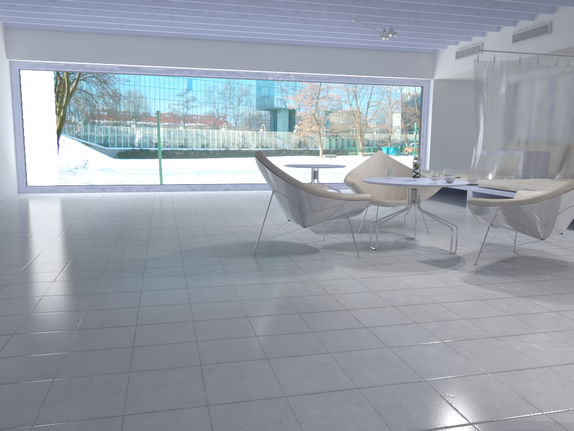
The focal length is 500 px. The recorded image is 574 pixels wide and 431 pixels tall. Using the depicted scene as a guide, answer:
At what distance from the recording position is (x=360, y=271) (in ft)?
10.5

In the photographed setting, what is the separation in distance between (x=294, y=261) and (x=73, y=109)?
24.4 feet

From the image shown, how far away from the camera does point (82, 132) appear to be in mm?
9367

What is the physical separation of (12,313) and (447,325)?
2.03 metres

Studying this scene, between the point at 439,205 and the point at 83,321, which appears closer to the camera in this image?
the point at 83,321

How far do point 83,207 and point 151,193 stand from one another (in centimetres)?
190

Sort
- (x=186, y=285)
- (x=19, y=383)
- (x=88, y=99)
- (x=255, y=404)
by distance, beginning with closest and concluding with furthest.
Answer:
(x=255, y=404), (x=19, y=383), (x=186, y=285), (x=88, y=99)

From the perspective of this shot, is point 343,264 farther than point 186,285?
Yes

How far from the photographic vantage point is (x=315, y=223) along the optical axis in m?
3.60

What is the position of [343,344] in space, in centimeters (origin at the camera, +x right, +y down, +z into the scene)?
(23, 53, 203)

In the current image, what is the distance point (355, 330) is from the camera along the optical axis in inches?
86.2

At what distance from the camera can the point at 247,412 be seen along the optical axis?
4.96ft

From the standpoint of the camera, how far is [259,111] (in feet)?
33.2

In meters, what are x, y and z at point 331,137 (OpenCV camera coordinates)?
(0.93, -1.65, 10.56)

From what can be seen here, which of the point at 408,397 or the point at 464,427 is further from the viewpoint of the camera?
the point at 408,397

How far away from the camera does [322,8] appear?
20.4ft

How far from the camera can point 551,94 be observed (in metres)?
6.42

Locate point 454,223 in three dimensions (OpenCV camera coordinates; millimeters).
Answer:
(1773, 80, 5268)

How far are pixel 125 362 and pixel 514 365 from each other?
4.77ft

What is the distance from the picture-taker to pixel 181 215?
5.58 metres

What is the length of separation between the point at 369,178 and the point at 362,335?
215 cm

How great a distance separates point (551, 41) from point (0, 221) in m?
6.75

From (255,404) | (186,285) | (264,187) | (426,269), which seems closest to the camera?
(255,404)
